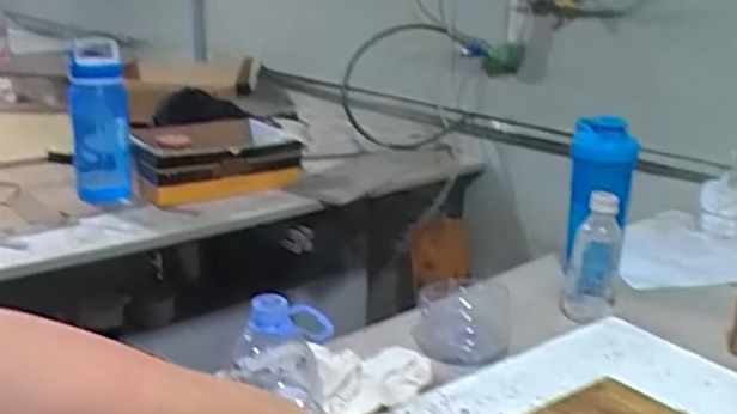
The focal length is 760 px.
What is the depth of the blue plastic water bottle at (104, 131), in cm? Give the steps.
Edge pixels: (93, 36), (106, 204)
True span ≈ 33.6 cm
Span in pixels = sqrt((106 - 93)^2 + (204 - 36)^2) = 169 px
Distance = focal length * true span / span in pixels = 760 * 33.6 / 169 = 151.1 cm
